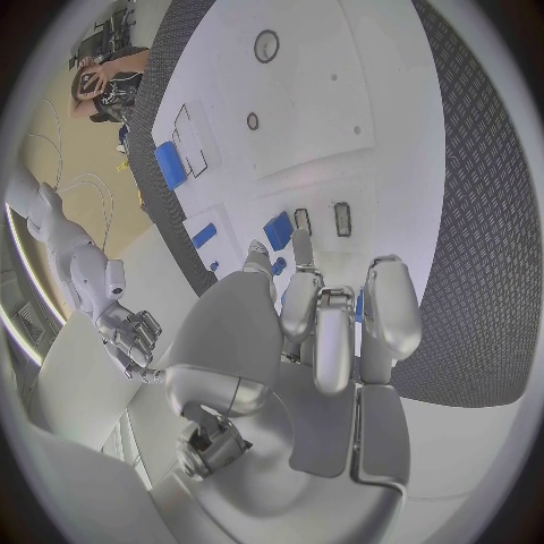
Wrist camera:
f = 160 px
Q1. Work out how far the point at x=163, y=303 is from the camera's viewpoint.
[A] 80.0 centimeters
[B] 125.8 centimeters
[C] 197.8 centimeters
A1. [B]

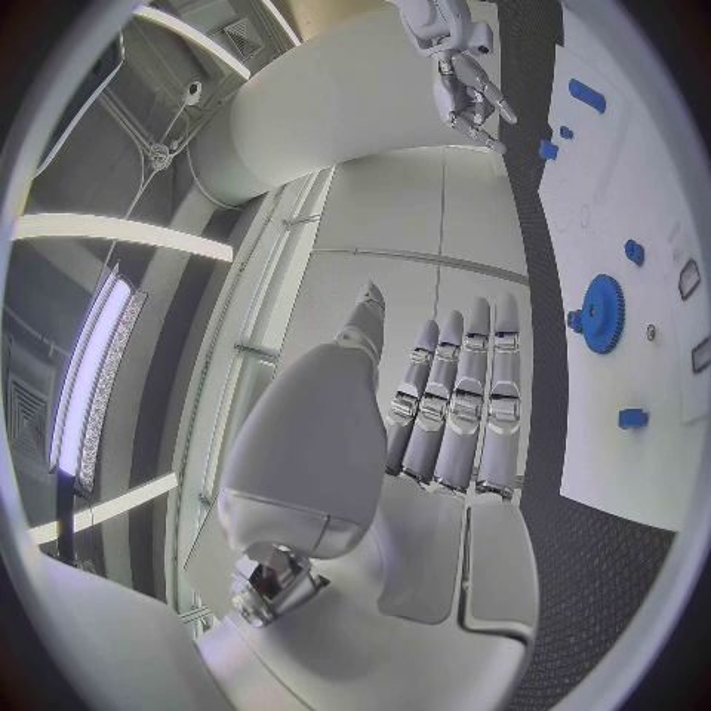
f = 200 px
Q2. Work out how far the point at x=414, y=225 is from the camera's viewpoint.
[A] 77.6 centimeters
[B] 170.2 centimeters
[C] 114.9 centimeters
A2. [C]

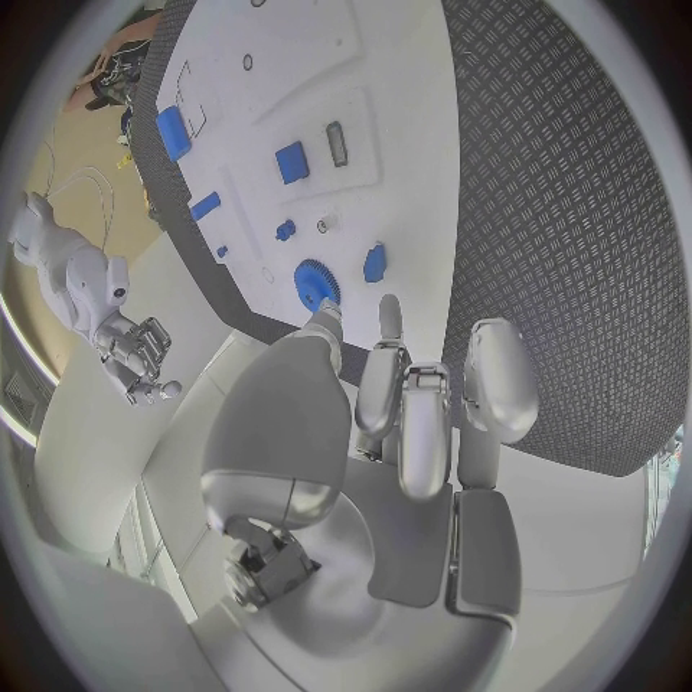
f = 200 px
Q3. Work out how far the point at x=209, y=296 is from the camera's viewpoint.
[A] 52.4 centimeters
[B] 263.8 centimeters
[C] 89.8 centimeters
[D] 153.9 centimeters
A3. [A]

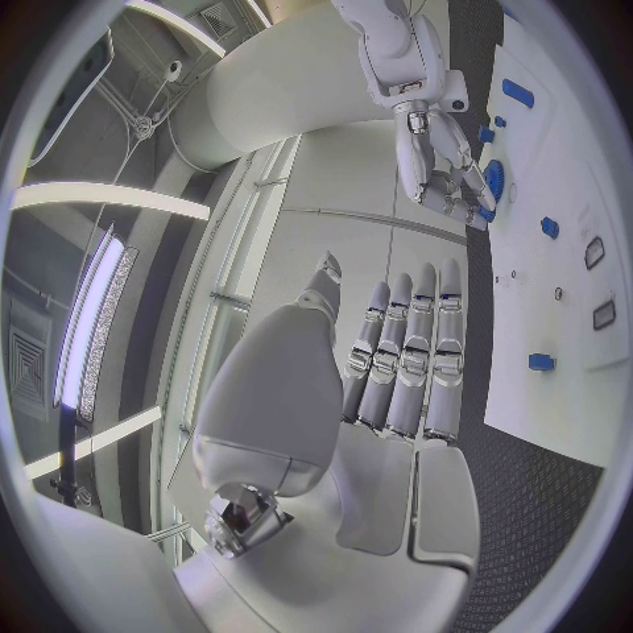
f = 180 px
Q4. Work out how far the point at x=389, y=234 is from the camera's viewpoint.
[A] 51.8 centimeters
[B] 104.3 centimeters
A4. [B]

